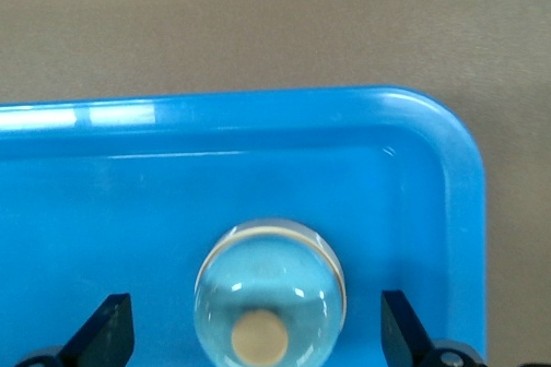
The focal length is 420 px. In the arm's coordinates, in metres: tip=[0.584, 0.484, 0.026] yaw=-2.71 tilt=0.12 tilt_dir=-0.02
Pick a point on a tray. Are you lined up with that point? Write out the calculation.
Tray: pixel (69, 203)
Going straight down, the gripper lands at: (256, 299)
Offset right in the picture ≈ -0.091 m
Offset up in the picture ≈ 0.033 m
Picture right, in the arm's axes = (cos(yaw), sin(yaw)) = (cos(-2.71), sin(-2.71)) = (-0.908, -0.418)
Picture up, in the arm's axes = (-sin(yaw), cos(yaw)) = (0.418, -0.908)
Move = offset right * picture right + offset up * picture up = -0.091 * (-0.908, -0.418) + 0.033 * (0.418, -0.908) = (0.096, 0.008) m
Goal = tip + move = (0.584, 0.484) + (0.096, 0.008) = (0.680, 0.492) m
Length of the move = sqrt(0.096^2 + 0.008^2) = 0.096 m
Lined up (within 0.02 m)? 0.096 >= 0.02, so no
